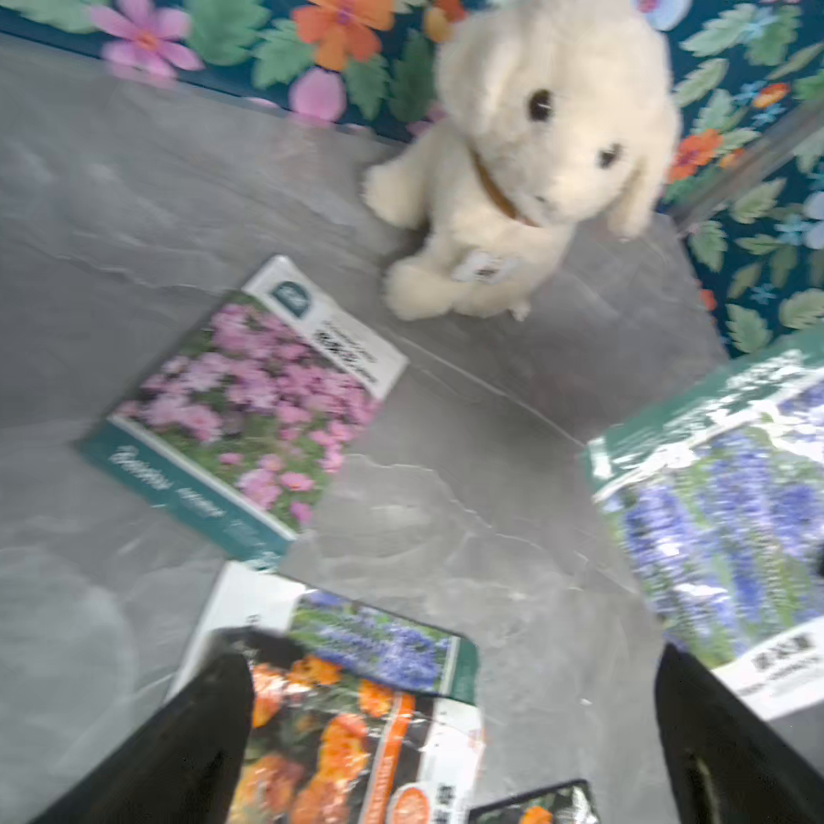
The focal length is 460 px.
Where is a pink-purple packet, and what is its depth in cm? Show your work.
Position in the image: (253, 408)
Opposite edges: (169, 512), (340, 308)
Size in pixels = sqrt((340 - 169)**2 + (512 - 308)**2) = 266 px
True size ~ 16.5 cm
Depth = focal length * true size / size in pixels = 460 * 16.5 / 266 = 28.5 cm
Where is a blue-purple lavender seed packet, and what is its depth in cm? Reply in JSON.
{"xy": [748, 514], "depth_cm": 20.4}
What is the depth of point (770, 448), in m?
0.198
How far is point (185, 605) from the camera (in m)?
0.236
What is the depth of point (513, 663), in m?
0.328
